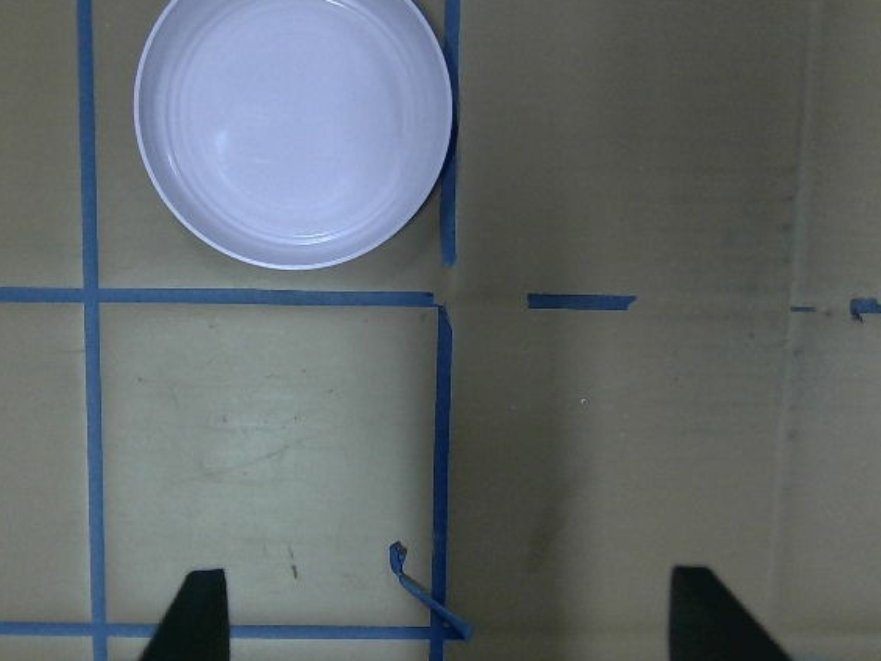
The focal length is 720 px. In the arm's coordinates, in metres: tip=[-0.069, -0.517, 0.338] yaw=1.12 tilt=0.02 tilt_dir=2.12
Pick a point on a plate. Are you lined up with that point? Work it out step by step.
Plate: pixel (293, 91)
Going straight down, the gripper lands at: (411, 354)
Error right in the image ≈ -0.076 m
Error up in the image ≈ 0.176 m
Image right, in the arm's axes = (cos(yaw), sin(yaw)) = (cos(1.12), sin(1.12)) = (0.436, 0.900)
Image up, in the arm's axes = (-sin(yaw), cos(yaw)) = (-0.900, 0.436)
Move = error right · image right + error up · image up = -0.076 · (0.436, 0.900) + 0.176 · (-0.900, 0.436) = (-0.192, 0.008) m
New position = tip + move = (-0.069, -0.517) + (-0.192, 0.008) = (-0.261, -0.509) m
Length of the move = √((-0.192)² + 0.008²) = 0.192 m
Lined up (within 0.02 m)? 0.192 ≥ 0.02, so no
